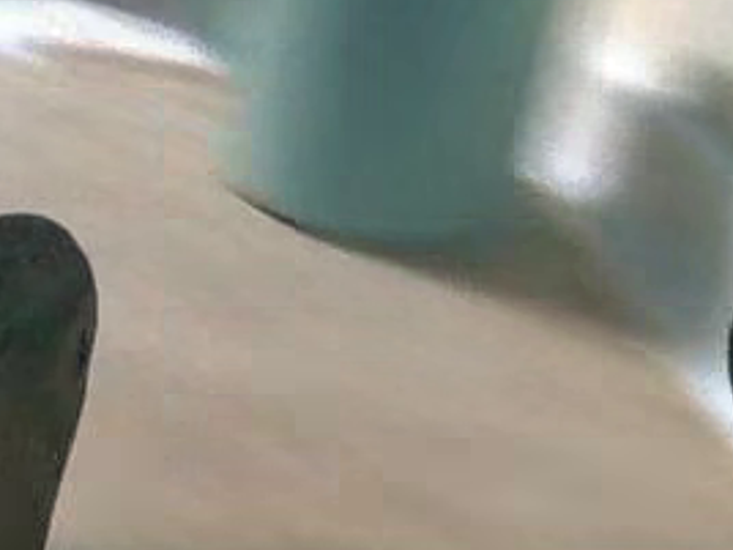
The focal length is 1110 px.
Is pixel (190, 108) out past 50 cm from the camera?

no

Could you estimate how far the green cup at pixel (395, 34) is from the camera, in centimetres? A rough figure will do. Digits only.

23

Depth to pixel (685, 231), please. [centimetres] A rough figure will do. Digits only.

25

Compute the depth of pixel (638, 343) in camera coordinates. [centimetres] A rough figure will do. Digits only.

23

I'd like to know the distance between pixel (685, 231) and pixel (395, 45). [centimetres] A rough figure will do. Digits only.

8

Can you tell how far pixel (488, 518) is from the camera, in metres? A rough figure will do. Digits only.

0.16

